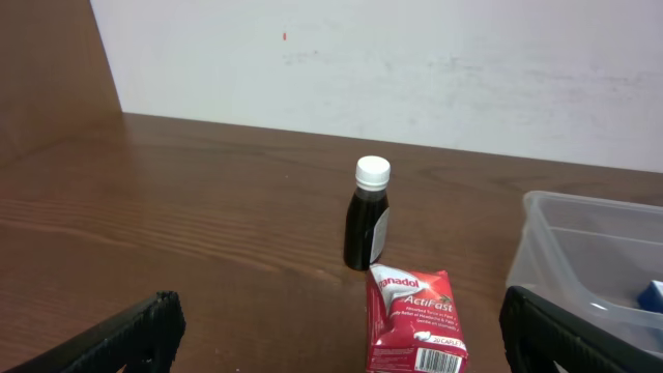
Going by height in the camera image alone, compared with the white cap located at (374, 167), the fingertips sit lower.
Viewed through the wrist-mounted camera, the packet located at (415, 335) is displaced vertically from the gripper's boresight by 12.7 cm down.
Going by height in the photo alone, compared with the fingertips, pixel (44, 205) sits higher.
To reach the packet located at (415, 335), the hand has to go right.
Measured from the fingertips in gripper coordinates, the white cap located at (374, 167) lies 3.6 cm to the right, 4.2 cm down and 20.2 cm forward.
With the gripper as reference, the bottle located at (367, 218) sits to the right.
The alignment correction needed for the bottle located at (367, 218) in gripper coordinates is 3.1 cm to the right and 9.0 cm down.
